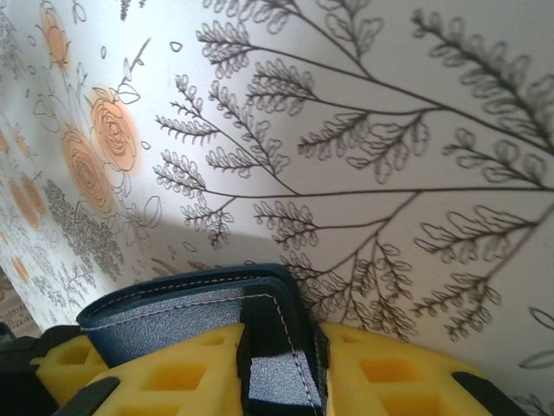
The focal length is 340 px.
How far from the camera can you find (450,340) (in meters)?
0.067

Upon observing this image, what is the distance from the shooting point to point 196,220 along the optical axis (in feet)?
0.354

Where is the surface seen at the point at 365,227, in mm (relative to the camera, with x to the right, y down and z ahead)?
(18, 4, 69)

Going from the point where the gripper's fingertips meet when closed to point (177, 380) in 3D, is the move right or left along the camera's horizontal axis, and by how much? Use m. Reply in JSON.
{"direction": "left", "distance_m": 0.023}

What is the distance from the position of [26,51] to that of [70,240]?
11.5cm

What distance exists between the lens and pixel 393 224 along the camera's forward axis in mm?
65

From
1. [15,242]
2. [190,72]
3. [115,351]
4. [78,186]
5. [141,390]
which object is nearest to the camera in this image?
[141,390]

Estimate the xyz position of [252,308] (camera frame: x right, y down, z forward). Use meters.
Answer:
(-0.007, 0.026, 0.088)

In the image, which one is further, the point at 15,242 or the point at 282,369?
the point at 15,242

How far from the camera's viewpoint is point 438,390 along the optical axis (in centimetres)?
5.8

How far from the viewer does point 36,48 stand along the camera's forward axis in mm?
130

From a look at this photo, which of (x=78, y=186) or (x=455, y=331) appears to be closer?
(x=455, y=331)

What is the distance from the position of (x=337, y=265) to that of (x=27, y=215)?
0.274 meters

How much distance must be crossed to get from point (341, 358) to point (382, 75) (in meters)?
0.055

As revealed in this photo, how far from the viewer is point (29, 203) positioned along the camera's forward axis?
238mm

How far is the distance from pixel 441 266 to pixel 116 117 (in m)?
0.108

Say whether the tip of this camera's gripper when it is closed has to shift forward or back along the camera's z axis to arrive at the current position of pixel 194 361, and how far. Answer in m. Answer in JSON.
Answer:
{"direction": "back", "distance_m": 0.023}

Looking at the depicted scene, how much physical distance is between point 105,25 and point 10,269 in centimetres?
49.8

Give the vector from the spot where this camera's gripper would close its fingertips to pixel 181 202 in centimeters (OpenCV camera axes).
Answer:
(-3.3, -3.7, 1.6)

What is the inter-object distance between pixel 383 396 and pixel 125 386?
46mm

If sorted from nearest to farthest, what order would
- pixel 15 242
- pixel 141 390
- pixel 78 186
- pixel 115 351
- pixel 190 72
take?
pixel 141 390 → pixel 190 72 → pixel 115 351 → pixel 78 186 → pixel 15 242

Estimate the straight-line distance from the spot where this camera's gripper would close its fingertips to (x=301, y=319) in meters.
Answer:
0.010

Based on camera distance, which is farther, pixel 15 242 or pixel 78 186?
pixel 15 242

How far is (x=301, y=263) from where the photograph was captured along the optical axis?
3.37 inches

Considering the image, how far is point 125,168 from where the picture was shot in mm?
124

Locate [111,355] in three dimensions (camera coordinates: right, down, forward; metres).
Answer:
(-0.058, 0.051, 0.116)

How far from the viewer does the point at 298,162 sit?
0.073 metres
